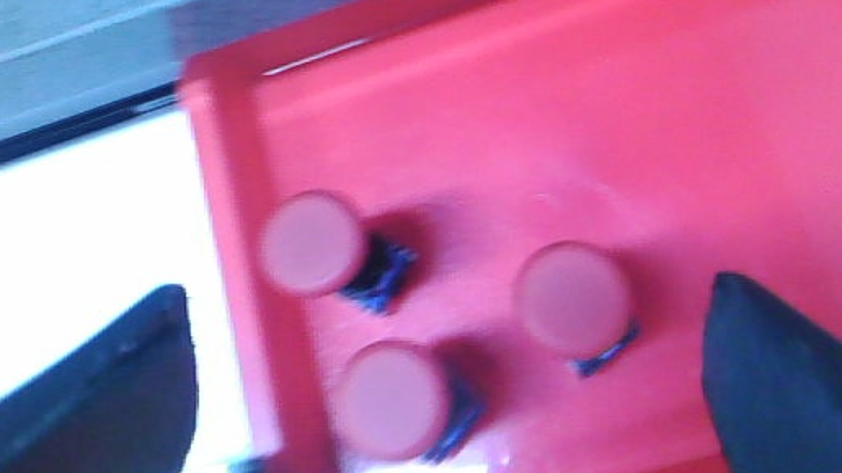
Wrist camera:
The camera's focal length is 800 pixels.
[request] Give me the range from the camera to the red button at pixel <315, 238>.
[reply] 0.281 metres
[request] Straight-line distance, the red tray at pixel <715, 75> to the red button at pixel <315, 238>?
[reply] 0.190 metres
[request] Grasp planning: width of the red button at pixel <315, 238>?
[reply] 0.037 metres
